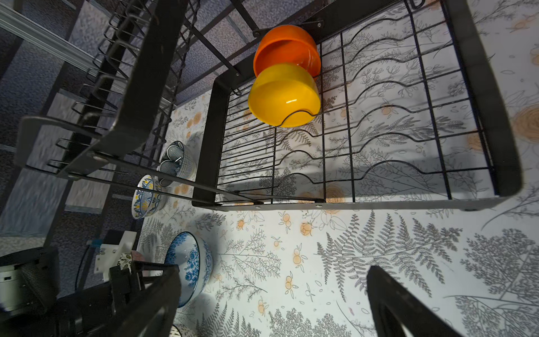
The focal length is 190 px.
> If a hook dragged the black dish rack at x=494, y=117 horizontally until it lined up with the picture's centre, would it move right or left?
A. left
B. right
A.
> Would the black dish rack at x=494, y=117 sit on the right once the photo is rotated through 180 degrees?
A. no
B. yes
A.
